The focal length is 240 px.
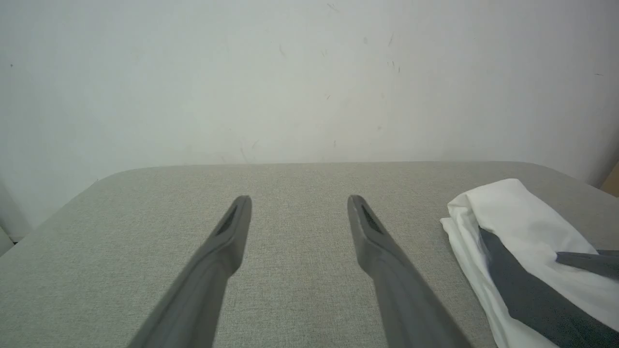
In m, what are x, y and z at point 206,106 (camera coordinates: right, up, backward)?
(-0.257, 0.159, -0.606)

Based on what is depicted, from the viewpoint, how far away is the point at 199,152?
662 mm

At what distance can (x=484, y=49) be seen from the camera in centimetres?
60.0

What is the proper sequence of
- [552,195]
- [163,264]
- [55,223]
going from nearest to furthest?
[163,264] < [55,223] < [552,195]

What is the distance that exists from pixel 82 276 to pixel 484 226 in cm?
44.1

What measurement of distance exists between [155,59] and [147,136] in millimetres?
201

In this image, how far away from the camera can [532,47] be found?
23.91 inches

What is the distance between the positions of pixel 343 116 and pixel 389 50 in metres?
0.20

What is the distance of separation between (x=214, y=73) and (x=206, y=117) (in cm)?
11.4

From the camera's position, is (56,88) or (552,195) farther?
(56,88)

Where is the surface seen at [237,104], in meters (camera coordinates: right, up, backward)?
(-0.181, 0.165, -0.611)

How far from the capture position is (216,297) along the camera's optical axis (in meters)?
0.07

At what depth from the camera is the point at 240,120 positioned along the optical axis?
0.63 m

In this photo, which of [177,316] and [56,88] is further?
[56,88]

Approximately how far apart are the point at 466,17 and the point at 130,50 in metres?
0.80

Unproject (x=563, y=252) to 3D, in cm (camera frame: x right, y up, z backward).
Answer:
(25.3, -8.3, -22.1)

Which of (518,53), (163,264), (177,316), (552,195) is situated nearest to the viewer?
(177,316)

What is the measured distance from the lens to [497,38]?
0.59 metres

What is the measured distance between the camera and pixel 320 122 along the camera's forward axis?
25.70 inches

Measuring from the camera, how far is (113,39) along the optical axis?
514 mm

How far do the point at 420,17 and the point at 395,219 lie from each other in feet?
1.67

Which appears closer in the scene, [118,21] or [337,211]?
[337,211]

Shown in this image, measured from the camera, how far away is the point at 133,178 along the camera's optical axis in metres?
0.47
